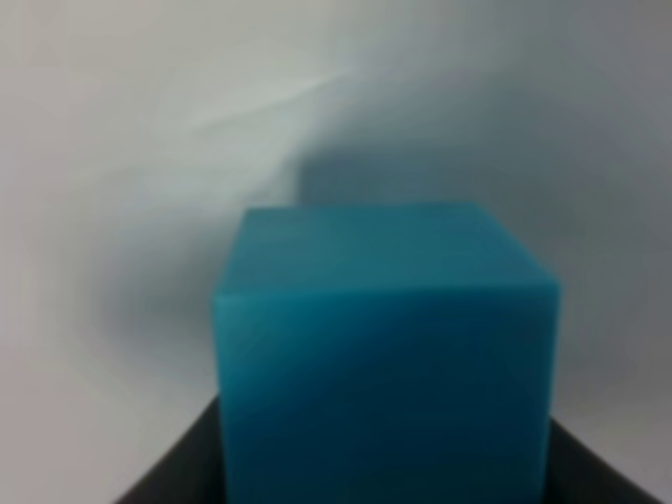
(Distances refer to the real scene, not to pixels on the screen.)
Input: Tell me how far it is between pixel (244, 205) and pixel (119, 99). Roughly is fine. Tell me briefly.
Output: As the crow flies, pixel (244, 205) to pixel (119, 99) is 33mm.
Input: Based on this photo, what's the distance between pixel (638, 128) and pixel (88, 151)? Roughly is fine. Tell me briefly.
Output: The estimated distance from pixel (88, 151) to pixel (638, 128) is 110mm.
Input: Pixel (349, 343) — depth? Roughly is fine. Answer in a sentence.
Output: Relative to the camera, pixel (349, 343) sits at a depth of 82mm.
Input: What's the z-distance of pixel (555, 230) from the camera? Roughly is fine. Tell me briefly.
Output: In camera coordinates, pixel (555, 230) has a depth of 130mm.
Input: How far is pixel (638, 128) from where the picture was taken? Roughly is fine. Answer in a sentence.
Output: Relative to the camera, pixel (638, 128) sits at a depth of 125mm.
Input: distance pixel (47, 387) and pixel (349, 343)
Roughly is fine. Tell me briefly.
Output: The 3D distance between pixel (47, 387) and pixel (349, 343) comes to 94mm.
